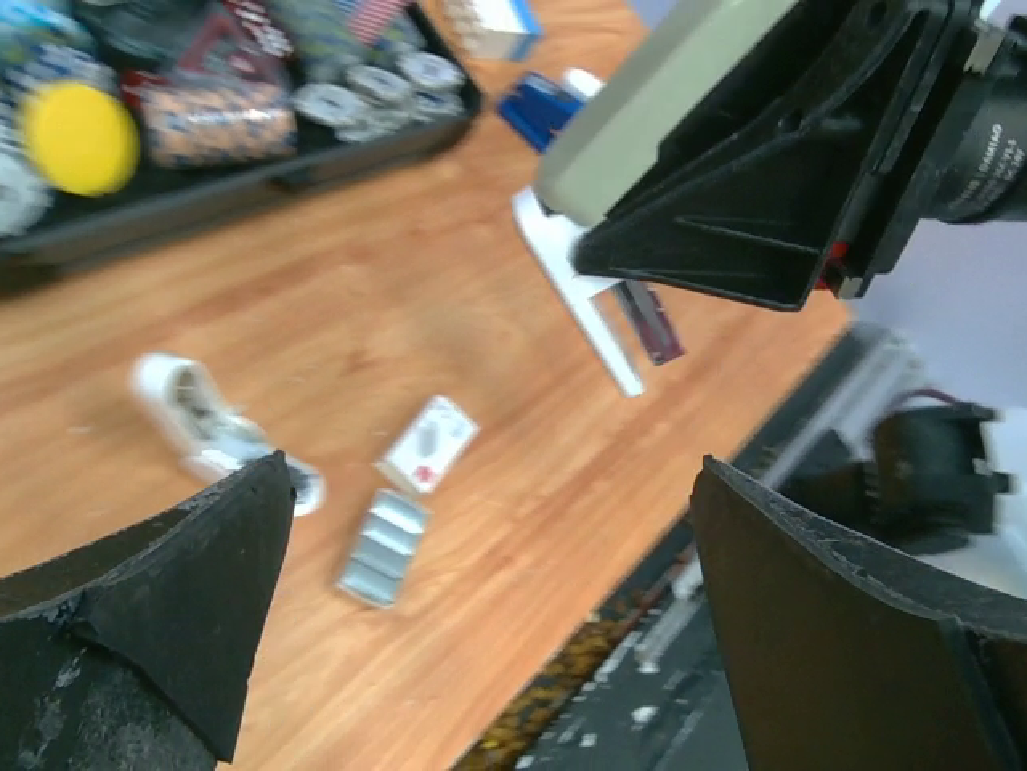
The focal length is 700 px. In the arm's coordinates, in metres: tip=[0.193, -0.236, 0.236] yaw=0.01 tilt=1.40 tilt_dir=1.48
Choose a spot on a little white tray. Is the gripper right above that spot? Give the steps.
Little white tray: pixel (201, 420)
Where the gripper would land: (268, 623)
Error right in the image: about -0.050 m
Error up in the image: about 0.079 m
Image right, in the arm's axes = (cos(yaw), sin(yaw)) = (cos(0.01), sin(0.01)) = (1.000, 0.010)
Image up, in the arm's axes = (-sin(yaw), cos(yaw)) = (-0.010, 1.000)
Move = error right * image right + error up * image up = -0.050 * (1.000, 0.010) + 0.079 * (-0.010, 1.000) = (-0.051, 0.079) m
New position = tip + move = (0.193, -0.236) + (-0.051, 0.079) = (0.142, -0.157) m
Length of the move = sqrt((-0.051)^2 + 0.079^2) = 0.094 m
Lined up (within 0.02 m)? 0.094 >= 0.02, so no
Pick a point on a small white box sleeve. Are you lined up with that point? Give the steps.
Small white box sleeve: pixel (429, 445)
Where the gripper would land: (268, 623)
Error right in the image: about 0.069 m
Error up in the image: about 0.098 m
Image right, in the arm's axes = (cos(yaw), sin(yaw)) = (cos(0.01), sin(0.01)) = (1.000, 0.010)
Image up, in the arm's axes = (-sin(yaw), cos(yaw)) = (-0.010, 1.000)
Move = error right * image right + error up * image up = 0.069 * (1.000, 0.010) + 0.098 * (-0.010, 1.000) = (0.068, 0.099) m
New position = tip + move = (0.193, -0.236) + (0.068, 0.099) = (0.261, -0.137) m
Length of the move = sqrt(0.068^2 + 0.099^2) = 0.120 m
Lined up (within 0.02 m)? 0.120 >= 0.02, so no
